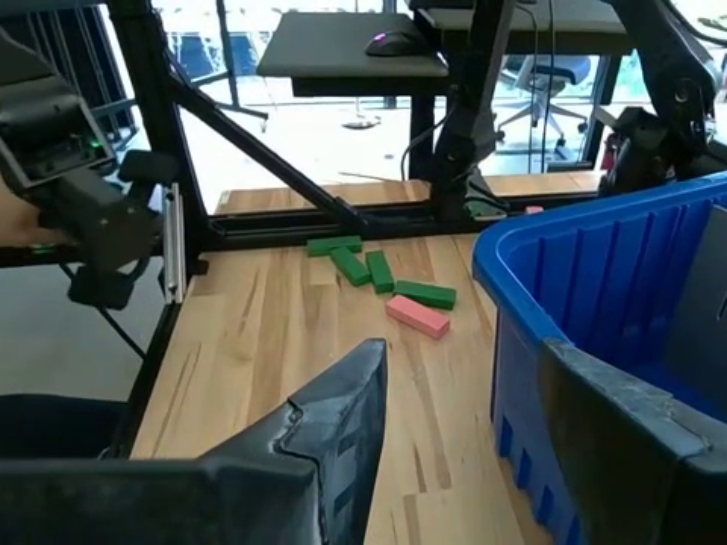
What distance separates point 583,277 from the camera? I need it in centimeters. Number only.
38.0

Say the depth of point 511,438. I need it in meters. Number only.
0.396

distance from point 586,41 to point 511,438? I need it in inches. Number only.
32.9

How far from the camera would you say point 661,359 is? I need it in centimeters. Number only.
47.4

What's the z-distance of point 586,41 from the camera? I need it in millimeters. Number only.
902

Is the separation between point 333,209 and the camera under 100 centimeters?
yep

